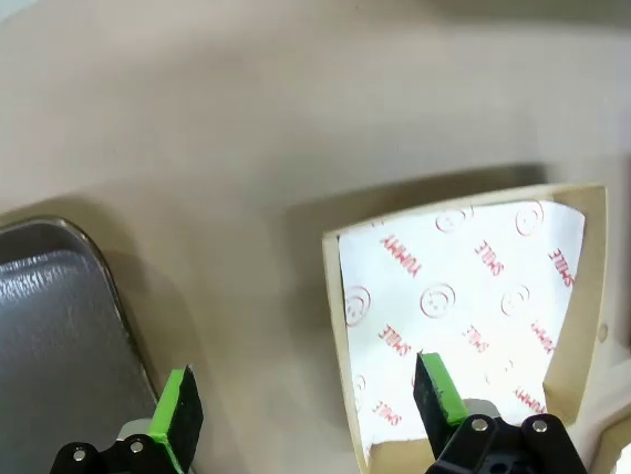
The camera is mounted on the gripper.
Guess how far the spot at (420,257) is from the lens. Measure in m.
0.18
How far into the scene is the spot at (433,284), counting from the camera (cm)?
18
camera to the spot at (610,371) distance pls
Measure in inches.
8
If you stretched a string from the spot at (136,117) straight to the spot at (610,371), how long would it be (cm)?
32
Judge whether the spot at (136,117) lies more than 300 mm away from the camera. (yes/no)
No
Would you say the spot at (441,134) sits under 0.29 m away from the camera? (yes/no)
Yes
